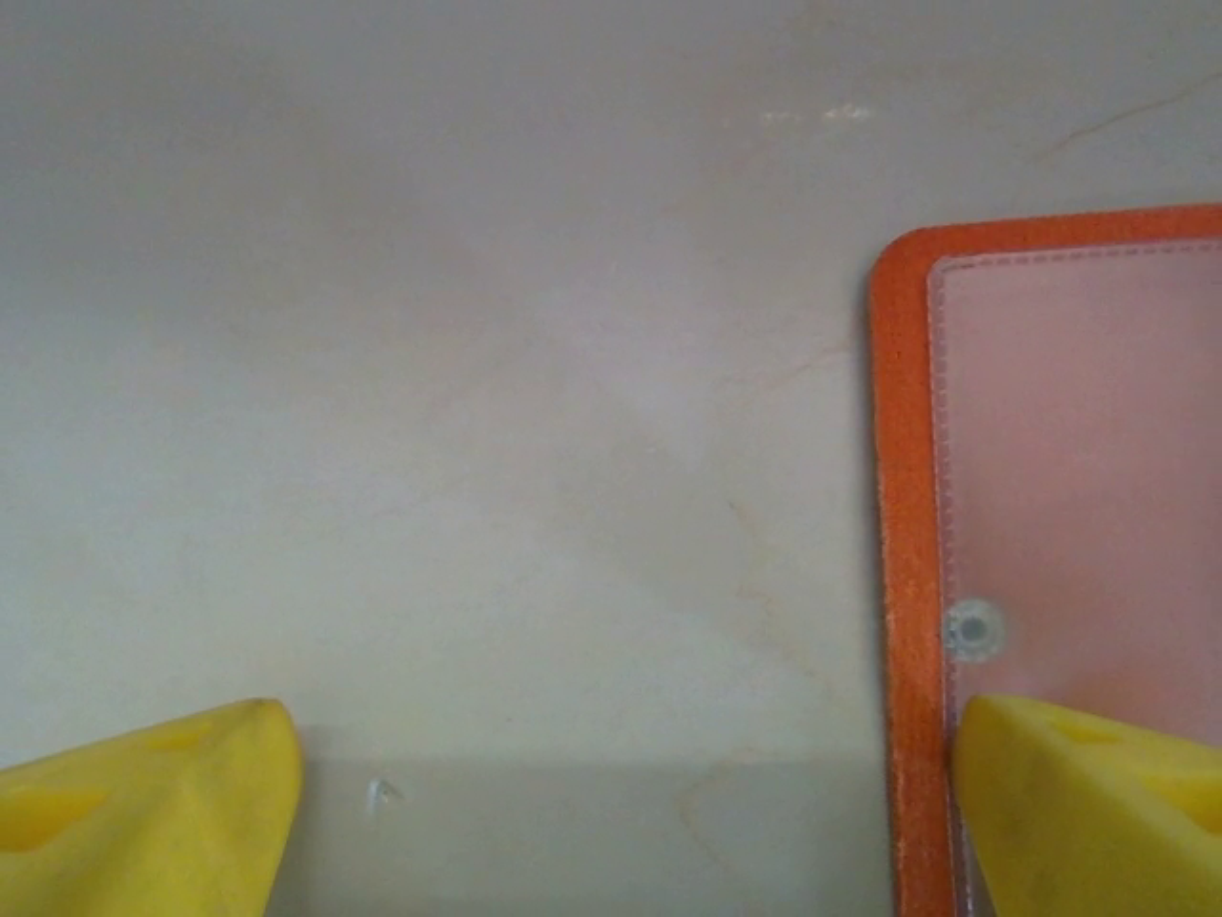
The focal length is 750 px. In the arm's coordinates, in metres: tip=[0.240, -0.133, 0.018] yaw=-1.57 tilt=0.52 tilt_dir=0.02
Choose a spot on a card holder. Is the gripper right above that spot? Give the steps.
Card holder: at (907, 574)
Spot straight below the gripper: (624, 725)
Error right in the image ≈ 0.037 m
Error up in the image ≈ 0.019 m
Image right, in the arm's axes = (cos(yaw), sin(yaw)) = (cos(-1.57), sin(-1.57)) = (0.001, -1.000)
Image up, in the arm's axes = (-sin(yaw), cos(yaw)) = (1.000, 0.001)
Move = error right · image right + error up · image up = 0.037 · (0.001, -1.000) + 0.019 · (1.000, 0.001) = (0.019, -0.037) m
Goal = tip + move = (0.240, -0.133) + (0.019, -0.037) = (0.259, -0.170) m
Distance to move = √(0.019² + (-0.037)²) = 0.042 m
Lined up (within 0.02 m)? 0.042 ≥ 0.02, so no
